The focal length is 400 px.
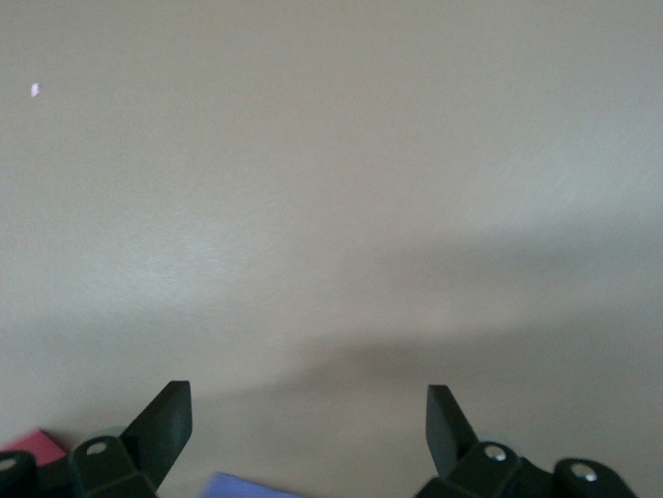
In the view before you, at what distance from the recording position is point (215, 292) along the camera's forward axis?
0.255 meters

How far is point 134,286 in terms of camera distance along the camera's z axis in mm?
258

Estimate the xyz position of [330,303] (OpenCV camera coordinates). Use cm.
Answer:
(-0.2, 3.1, 25.1)

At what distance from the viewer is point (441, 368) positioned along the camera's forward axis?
24.6 cm

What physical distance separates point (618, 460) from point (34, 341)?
37.5cm

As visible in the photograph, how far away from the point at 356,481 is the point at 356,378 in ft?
0.212

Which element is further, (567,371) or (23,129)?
(23,129)

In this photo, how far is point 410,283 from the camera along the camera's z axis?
0.815 ft

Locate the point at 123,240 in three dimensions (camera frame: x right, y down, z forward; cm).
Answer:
(-13.7, -0.9, 25.9)

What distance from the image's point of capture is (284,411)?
251 mm

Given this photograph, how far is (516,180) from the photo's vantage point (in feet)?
0.806

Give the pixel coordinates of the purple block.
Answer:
[244, 488]

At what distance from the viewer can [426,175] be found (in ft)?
0.817

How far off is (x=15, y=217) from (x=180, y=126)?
0.416 feet

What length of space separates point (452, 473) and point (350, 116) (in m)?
0.211

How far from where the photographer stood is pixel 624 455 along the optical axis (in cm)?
24.0
